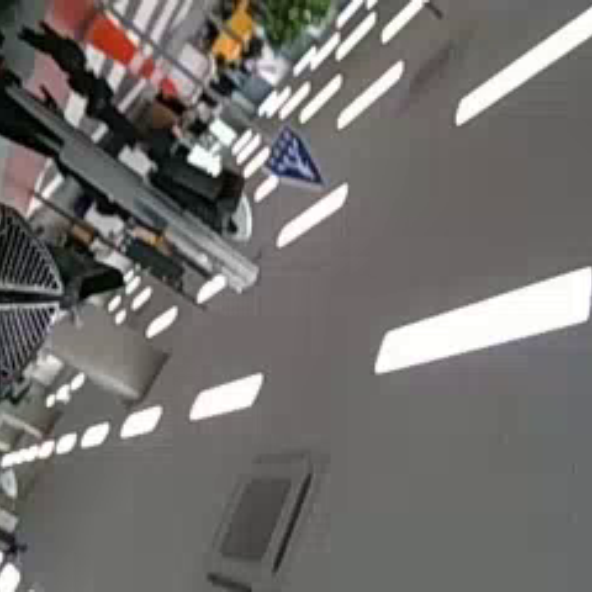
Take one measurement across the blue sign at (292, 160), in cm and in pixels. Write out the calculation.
Real size ≈ 45.0 cm
Endpoints: (275, 146), (322, 185)
Size in the image = √((322 − 275)² + (185 − 146)²) = 61 px
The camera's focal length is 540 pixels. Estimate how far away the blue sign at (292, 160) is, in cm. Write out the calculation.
Depth = focal length × real size / size in the image = 540 × 45.0 / 61 = 398.4 cm
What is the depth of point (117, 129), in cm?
180.8
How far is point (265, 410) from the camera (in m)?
4.059
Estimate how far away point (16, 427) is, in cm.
935.5
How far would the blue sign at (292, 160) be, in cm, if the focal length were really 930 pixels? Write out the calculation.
Depth = focal length × real size / size in the image = 930 × 45.0 / 61 = 686.1 cm
